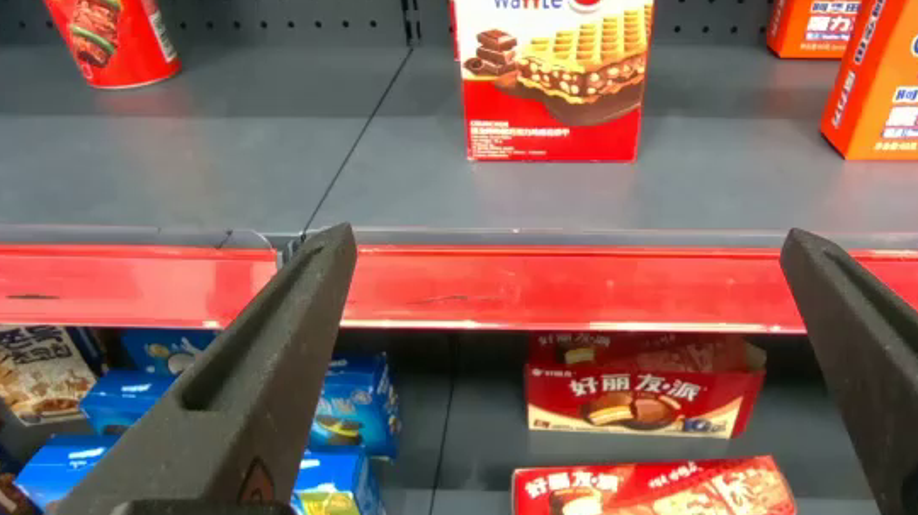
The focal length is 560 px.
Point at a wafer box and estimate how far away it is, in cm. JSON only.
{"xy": [553, 50], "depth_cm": 28.3}
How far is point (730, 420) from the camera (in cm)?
60.8
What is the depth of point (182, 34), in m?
0.50
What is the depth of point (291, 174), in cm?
31.3
